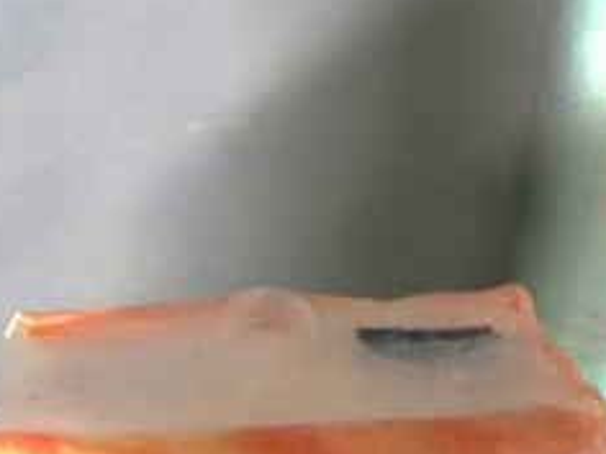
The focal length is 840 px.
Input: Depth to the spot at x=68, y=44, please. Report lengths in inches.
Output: Roughly 7.8 in.
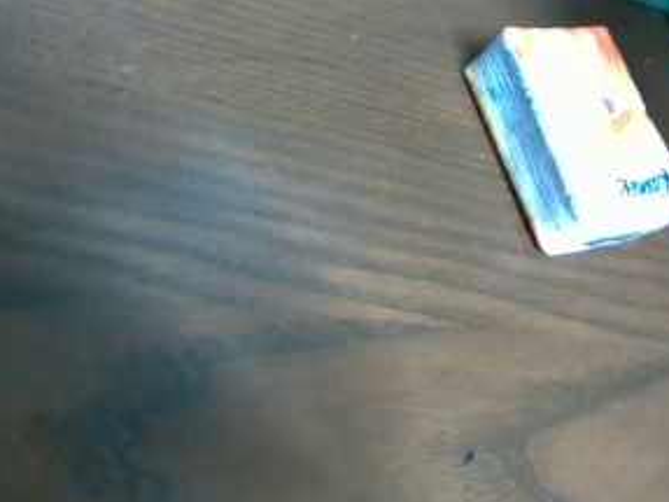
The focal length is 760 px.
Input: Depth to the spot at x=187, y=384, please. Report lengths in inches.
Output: Roughly 7.1 in.
